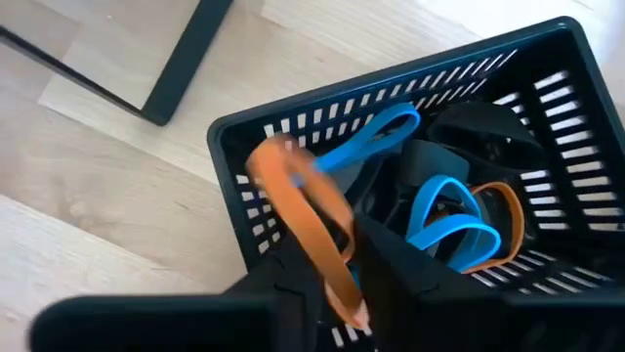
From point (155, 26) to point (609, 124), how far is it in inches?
8.54

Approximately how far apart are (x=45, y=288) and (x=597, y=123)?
10.26 inches

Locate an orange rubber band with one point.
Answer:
(294, 191)

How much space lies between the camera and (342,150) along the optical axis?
0.510ft

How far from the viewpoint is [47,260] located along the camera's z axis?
154mm

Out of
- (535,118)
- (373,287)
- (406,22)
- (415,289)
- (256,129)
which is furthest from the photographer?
(406,22)

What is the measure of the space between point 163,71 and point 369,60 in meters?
0.112

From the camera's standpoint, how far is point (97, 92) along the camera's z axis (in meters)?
0.163

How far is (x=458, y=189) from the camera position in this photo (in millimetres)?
128

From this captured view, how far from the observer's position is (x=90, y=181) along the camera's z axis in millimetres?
159

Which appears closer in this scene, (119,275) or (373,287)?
(373,287)

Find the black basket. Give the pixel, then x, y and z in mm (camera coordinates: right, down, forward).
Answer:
(294, 121), at (-7, -21, 128)

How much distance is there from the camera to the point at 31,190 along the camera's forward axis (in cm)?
15.6

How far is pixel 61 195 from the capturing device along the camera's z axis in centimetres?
15.7

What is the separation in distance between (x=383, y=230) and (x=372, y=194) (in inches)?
2.88

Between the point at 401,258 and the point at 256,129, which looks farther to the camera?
the point at 256,129

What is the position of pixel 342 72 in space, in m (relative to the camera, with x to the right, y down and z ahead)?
(0.017, -0.056, 0.176)

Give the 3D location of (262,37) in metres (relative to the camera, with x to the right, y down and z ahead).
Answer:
(-0.027, -0.075, 0.174)

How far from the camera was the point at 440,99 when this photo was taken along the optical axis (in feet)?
0.505
